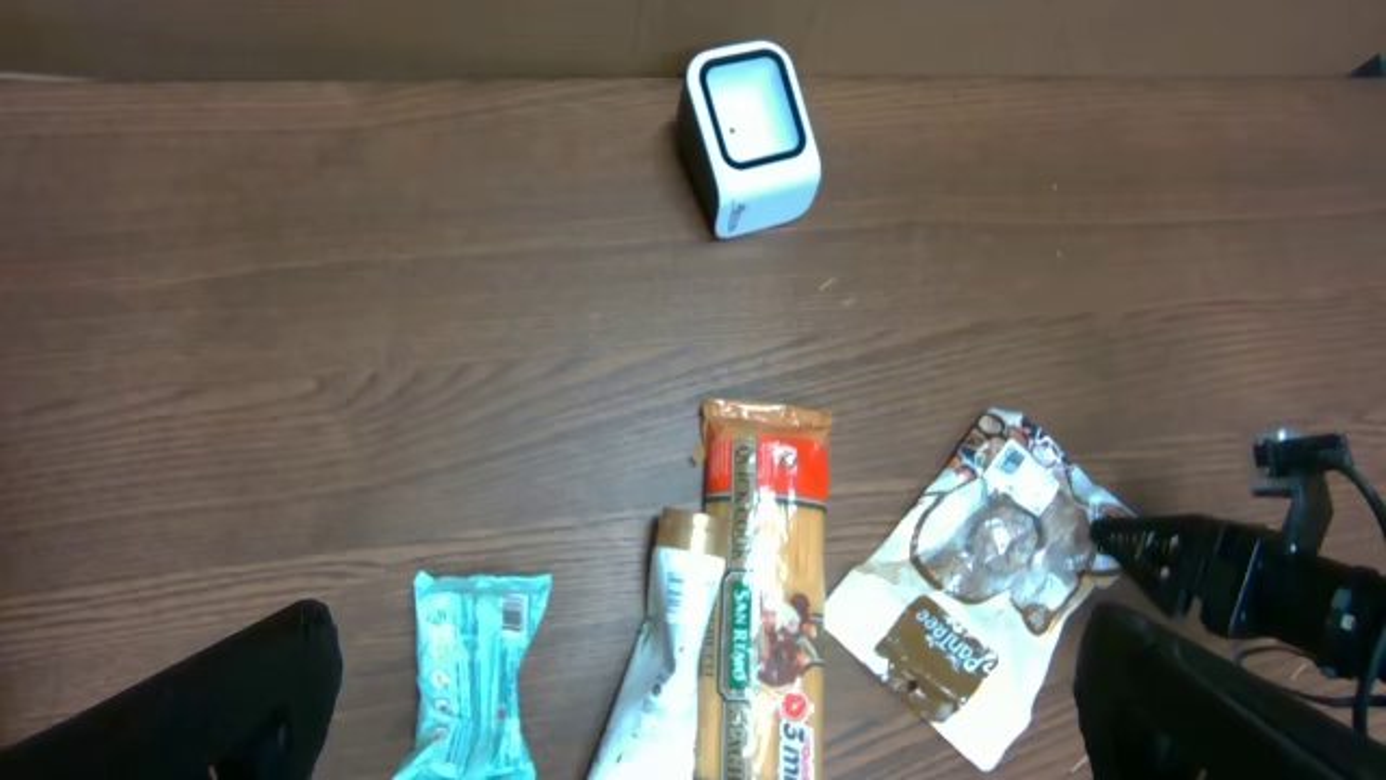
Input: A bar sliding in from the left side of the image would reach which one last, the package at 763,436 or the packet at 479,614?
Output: The package
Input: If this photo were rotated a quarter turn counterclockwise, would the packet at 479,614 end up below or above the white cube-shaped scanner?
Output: Below
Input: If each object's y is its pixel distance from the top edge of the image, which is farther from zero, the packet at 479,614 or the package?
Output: The packet
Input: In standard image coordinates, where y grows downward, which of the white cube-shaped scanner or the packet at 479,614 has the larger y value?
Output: The packet
